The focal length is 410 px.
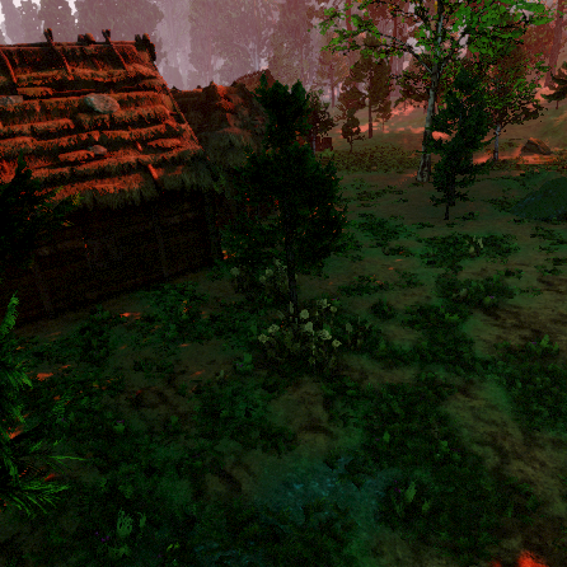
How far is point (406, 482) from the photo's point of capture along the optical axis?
639 cm

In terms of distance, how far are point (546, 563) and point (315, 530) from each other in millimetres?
2927

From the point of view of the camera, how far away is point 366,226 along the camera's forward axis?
19793 mm

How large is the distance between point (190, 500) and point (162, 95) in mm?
13482

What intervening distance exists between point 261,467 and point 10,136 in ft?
38.3

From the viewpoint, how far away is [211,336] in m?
11.2

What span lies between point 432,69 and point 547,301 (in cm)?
1779

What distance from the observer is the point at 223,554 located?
17.9 ft

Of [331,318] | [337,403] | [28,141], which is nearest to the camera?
[337,403]

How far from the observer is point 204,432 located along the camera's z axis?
777 centimetres

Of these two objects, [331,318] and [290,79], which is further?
[290,79]

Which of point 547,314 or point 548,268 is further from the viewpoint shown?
point 548,268

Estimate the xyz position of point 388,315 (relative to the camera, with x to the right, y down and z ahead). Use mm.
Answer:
(2903, 930, 11676)

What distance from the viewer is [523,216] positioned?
19535mm

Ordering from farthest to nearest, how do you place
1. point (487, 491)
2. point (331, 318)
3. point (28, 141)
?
point (28, 141) → point (331, 318) → point (487, 491)

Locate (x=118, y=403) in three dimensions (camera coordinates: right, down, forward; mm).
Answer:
(-3600, 2623, 8509)

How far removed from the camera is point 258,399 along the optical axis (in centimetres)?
853

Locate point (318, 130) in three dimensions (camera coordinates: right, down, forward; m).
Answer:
(2.60, -11.89, 32.54)

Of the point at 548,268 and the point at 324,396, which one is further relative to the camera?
the point at 548,268

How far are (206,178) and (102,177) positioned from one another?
342cm

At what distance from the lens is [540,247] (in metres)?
15.8

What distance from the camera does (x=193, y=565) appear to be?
520 centimetres

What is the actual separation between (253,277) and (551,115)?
3662 cm
